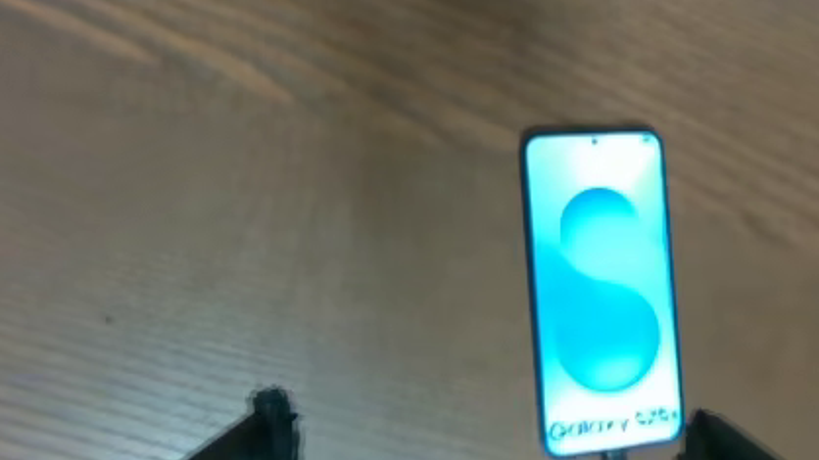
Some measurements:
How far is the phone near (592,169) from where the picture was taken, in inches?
12.5 inches.
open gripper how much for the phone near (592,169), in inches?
3.0 inches.
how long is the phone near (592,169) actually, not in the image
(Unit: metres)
0.158 metres.
